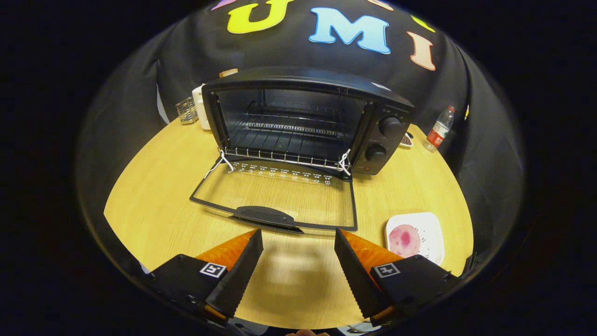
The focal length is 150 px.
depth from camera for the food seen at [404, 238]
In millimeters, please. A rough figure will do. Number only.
188

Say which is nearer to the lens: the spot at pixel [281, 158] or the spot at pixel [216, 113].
spot at pixel [216, 113]

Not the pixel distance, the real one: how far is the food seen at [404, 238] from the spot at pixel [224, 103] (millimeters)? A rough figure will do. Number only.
407

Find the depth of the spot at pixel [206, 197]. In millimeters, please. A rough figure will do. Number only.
233

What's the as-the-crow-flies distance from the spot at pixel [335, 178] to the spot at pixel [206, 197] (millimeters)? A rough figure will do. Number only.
251

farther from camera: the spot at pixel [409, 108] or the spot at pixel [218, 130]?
spot at pixel [218, 130]

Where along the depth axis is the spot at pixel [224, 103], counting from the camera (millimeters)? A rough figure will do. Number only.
204

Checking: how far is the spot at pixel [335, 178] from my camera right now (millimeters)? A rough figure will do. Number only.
288

